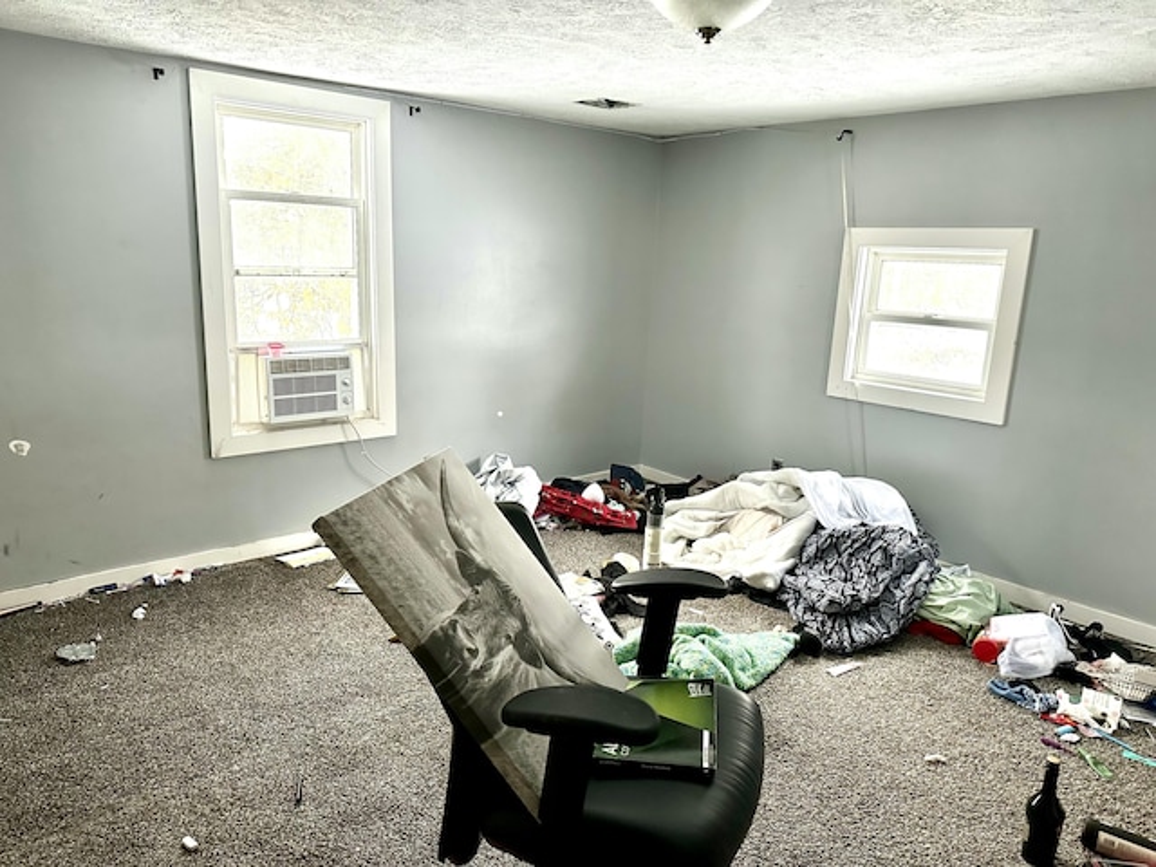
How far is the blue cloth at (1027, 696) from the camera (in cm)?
276.7
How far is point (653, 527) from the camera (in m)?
3.347
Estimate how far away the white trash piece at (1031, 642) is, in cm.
298.0
